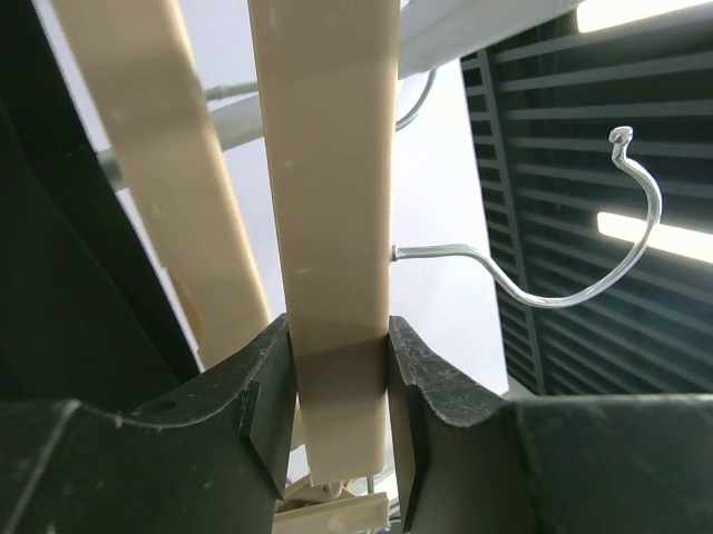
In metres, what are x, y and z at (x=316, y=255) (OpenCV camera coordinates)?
(-0.010, -0.004, 0.106)

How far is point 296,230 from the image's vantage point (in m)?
0.10

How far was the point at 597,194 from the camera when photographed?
2.68 m

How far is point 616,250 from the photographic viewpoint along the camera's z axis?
274.5 centimetres

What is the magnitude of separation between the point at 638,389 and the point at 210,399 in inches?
144.60

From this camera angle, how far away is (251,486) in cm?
8.5

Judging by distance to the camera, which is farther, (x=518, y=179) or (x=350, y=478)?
(x=518, y=179)

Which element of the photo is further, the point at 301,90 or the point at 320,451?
the point at 320,451

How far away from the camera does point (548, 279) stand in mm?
3407

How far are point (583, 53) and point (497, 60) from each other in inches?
27.07

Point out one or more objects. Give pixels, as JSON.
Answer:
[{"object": "wire hook", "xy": [654, 209]}]

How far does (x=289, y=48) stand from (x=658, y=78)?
260.7 centimetres

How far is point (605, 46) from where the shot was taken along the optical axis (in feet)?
7.31

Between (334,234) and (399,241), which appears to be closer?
(334,234)

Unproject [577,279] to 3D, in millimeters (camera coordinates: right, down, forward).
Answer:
(1569, 48, 3118)

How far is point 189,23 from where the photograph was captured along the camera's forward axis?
0.58m

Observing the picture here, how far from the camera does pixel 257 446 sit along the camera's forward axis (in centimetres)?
9.0

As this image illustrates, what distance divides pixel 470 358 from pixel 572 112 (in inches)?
85.93
